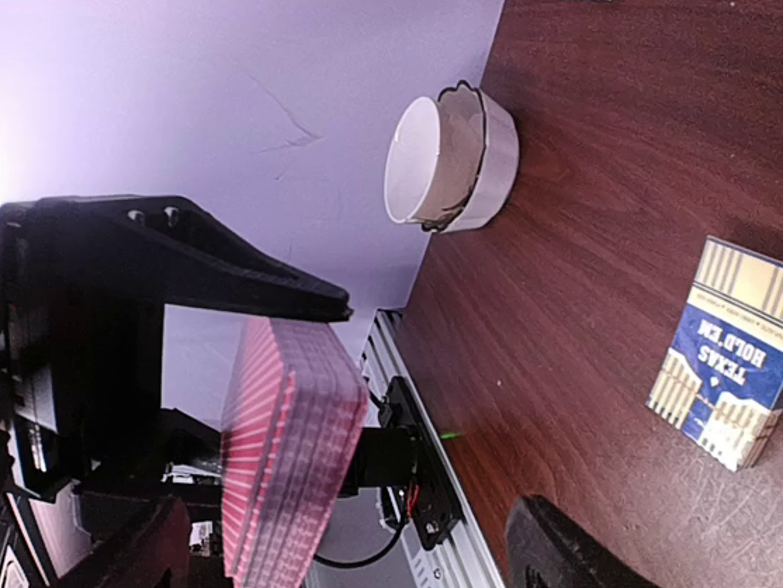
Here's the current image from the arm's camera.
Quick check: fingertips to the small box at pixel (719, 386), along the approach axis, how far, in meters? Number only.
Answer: 0.068
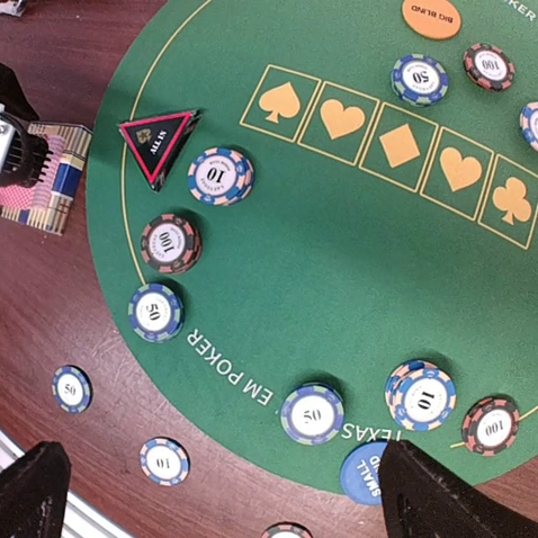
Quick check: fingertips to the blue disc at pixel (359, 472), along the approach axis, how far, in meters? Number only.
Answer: 0.082
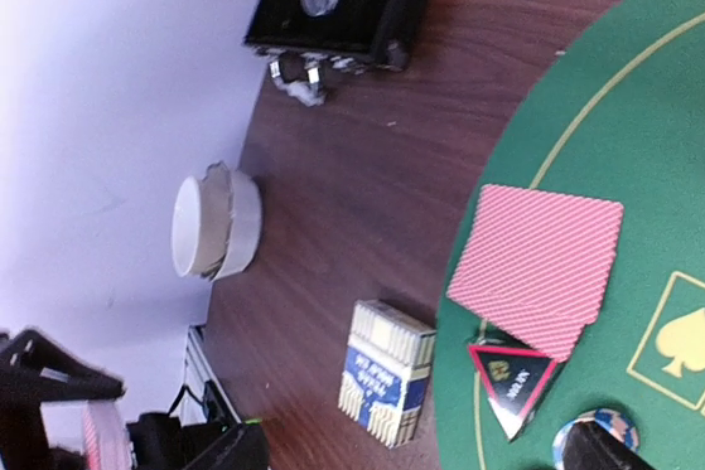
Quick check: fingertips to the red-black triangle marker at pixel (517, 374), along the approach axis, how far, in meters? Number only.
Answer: 0.106
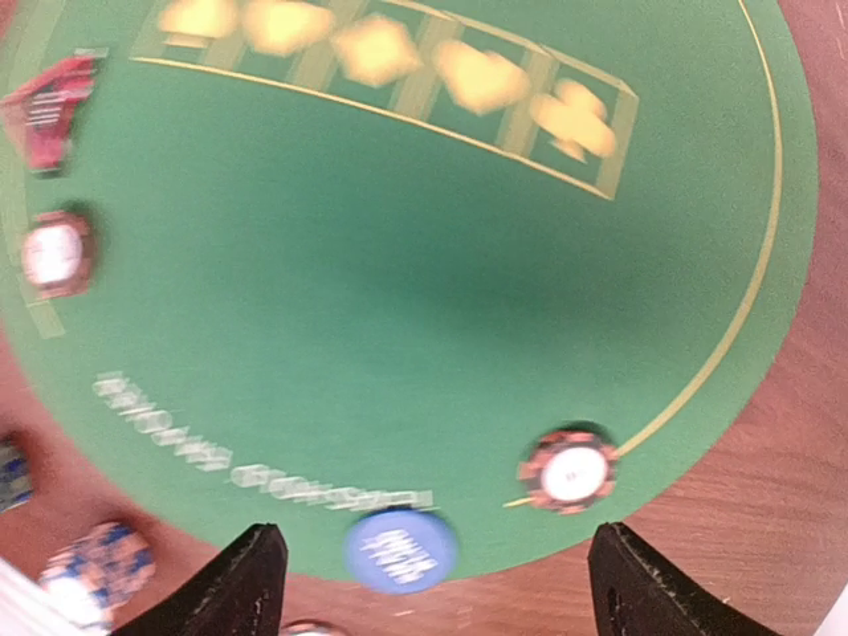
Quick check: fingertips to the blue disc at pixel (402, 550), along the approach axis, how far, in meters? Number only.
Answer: 0.064
